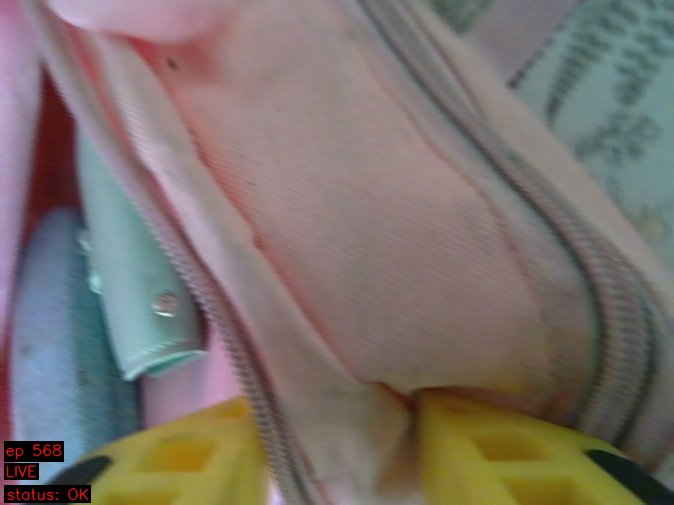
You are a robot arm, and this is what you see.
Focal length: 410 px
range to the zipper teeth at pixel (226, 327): 7.5 cm
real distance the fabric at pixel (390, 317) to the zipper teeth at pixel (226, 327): 2.9 cm
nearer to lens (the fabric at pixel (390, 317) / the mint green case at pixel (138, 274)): The fabric
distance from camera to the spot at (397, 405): 7.7 cm
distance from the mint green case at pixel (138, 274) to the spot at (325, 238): 5.5 cm
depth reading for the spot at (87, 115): 7.7 cm
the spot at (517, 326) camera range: 7.0 cm
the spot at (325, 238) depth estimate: 7.4 cm
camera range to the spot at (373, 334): 7.2 cm
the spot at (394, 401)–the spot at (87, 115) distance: 7.9 cm
